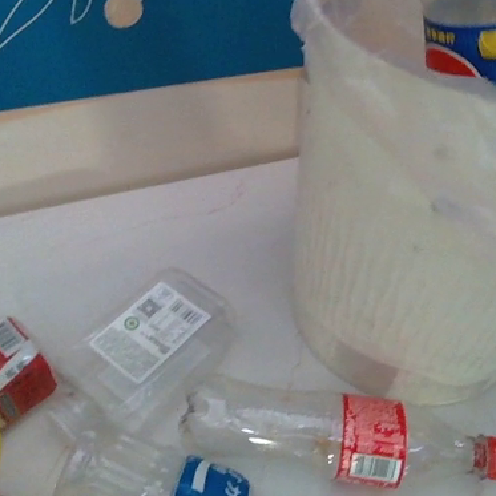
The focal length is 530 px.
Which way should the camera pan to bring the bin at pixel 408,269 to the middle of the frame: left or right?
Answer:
right
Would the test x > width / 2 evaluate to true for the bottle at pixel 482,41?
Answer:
yes
